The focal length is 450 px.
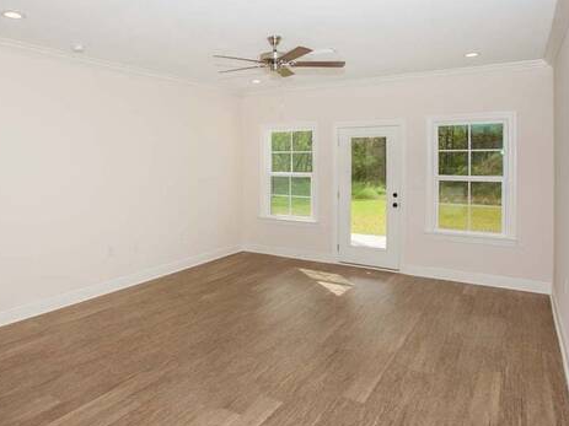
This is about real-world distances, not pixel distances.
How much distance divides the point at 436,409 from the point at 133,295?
349cm

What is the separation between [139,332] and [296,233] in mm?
3401

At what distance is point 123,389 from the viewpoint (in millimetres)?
2948

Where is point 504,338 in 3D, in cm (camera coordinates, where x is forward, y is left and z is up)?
(388, -186, -106)

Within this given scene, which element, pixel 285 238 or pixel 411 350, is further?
pixel 285 238

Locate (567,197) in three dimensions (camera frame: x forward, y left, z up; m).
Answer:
(3.60, -2.20, 0.12)

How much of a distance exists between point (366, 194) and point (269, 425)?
165 inches

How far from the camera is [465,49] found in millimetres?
4551

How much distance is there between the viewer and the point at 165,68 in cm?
528

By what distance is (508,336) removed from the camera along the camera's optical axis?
12.8 ft

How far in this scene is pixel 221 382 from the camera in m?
3.07

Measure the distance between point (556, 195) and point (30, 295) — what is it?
5383mm

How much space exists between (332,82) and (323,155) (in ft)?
3.34

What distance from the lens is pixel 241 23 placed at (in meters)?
3.64

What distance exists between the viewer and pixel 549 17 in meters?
3.60

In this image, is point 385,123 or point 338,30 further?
point 385,123

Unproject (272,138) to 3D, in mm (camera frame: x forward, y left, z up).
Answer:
(7136, 202, 1194)

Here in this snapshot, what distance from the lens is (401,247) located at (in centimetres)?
603

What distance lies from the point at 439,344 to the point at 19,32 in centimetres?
444

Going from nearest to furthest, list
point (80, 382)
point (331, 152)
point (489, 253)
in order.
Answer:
point (80, 382)
point (489, 253)
point (331, 152)

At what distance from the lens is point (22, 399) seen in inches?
110

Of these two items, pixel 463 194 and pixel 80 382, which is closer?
pixel 80 382

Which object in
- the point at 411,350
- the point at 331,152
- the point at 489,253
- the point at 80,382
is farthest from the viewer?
the point at 331,152
